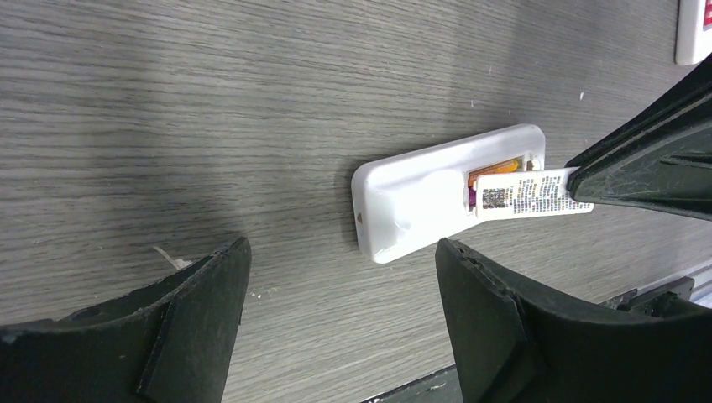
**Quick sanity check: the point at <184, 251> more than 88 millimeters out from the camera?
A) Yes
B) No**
A

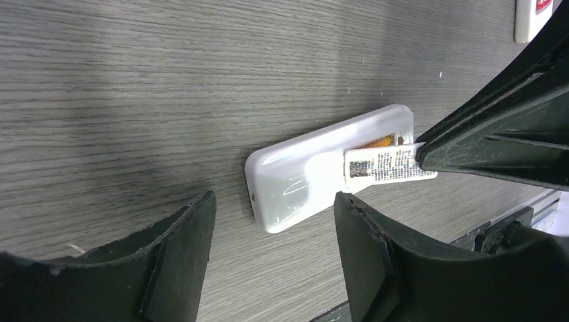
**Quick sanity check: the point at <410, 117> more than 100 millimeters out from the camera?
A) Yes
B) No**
A

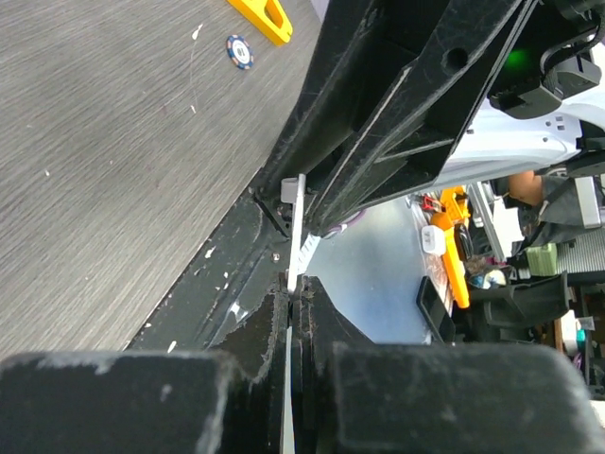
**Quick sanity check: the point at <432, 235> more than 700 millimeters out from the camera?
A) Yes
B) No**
A

